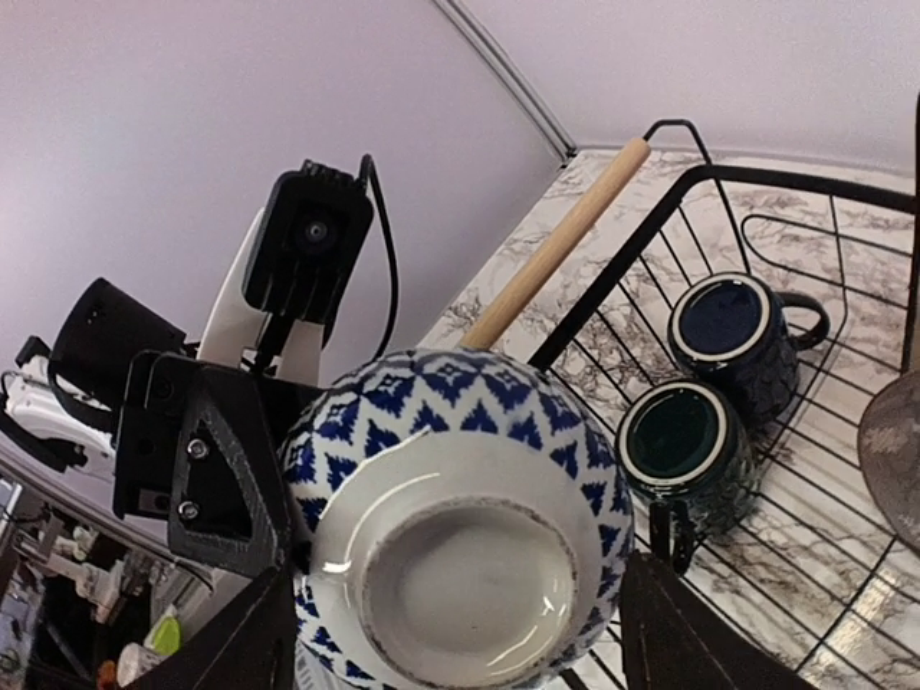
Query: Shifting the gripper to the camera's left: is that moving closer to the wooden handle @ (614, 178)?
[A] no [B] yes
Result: A
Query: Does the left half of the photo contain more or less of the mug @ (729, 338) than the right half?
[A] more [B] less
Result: B
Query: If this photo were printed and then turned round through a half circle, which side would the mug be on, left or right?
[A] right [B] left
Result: B
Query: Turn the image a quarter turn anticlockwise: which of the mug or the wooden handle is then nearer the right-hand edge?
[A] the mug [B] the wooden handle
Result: A
